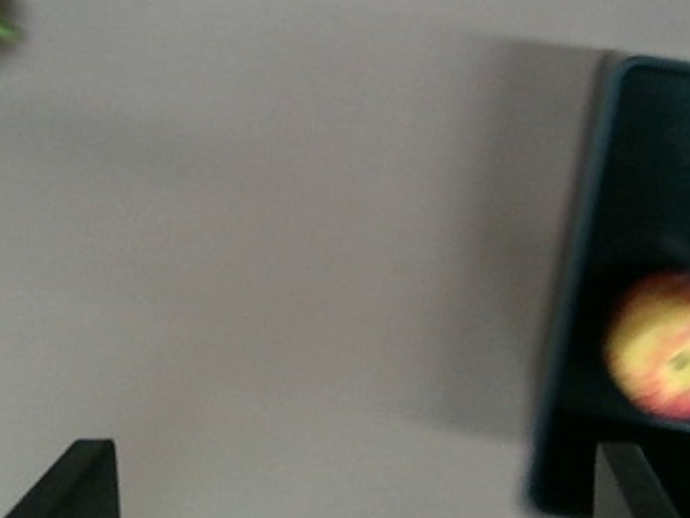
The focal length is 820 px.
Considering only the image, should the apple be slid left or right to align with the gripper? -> left
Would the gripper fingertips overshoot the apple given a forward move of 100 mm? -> no
